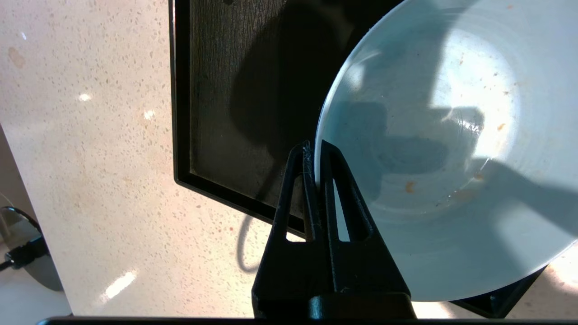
the black tray at x=216, y=113 distance from lens - 219 millimetres.
the dish at x=442, y=136 ↔ pixel x=349, y=31 distance - 76 millimetres.
the dish at x=442, y=136 distance to camera - 148 millimetres.
pixel x=25, y=281-pixel x=407, y=197 closer to camera - Pixel x=407, y=197.
pixel x=368, y=128 depth - 154 millimetres.
camera-to-pixel x=468, y=150 distance - 146 millimetres.
